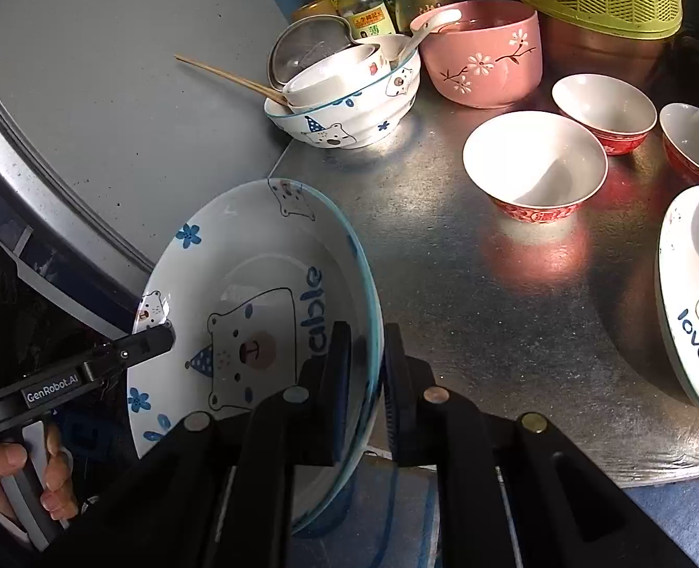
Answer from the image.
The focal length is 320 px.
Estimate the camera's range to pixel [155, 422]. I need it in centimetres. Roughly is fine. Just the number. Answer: 17
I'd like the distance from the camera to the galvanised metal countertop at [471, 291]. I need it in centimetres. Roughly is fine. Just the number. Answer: 22
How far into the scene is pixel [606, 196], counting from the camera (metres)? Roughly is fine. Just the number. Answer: 0.20
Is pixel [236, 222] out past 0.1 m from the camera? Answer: yes
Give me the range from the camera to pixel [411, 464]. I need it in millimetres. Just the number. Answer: 67
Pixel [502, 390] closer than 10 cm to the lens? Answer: no
